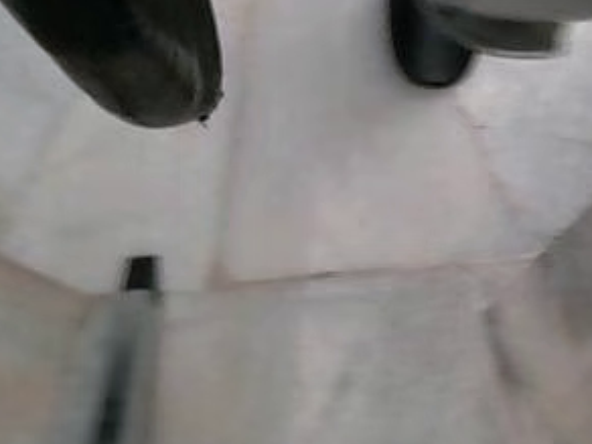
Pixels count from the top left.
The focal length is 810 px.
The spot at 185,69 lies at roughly 9 cm from the camera.
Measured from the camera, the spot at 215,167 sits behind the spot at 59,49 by 51 cm.
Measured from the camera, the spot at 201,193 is 59 cm away.
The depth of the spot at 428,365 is 59 cm.
